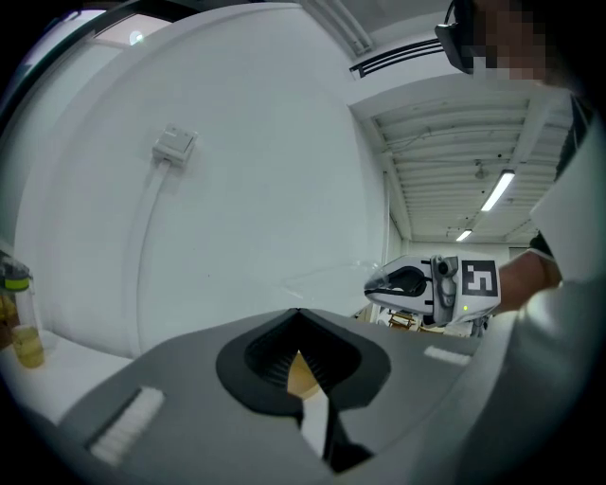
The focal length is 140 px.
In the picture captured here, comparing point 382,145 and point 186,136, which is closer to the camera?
point 186,136

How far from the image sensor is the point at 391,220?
3.070 metres

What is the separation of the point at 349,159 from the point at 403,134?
1256 mm

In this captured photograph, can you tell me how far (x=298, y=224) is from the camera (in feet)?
1.892

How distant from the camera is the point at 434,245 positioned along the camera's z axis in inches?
191.70

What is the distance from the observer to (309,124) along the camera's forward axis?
2.036 ft

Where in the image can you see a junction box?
(174, 144)

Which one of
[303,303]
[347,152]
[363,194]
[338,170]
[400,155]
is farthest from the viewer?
[400,155]

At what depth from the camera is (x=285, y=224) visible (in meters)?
0.528

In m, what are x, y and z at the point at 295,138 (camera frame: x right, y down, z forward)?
(-0.024, -0.449, 0.557)

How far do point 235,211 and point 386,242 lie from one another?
5.959 feet

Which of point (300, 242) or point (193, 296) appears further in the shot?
point (300, 242)

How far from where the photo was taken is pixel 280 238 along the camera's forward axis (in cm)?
51.3

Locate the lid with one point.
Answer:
(318, 278)

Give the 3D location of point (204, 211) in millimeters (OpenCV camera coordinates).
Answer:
(-256, -75, 334)

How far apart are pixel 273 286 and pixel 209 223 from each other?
0.294 m

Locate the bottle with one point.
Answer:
(22, 322)

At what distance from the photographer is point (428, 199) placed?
99.03 inches

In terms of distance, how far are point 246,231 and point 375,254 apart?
1.358m

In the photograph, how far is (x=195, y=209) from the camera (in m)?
0.317
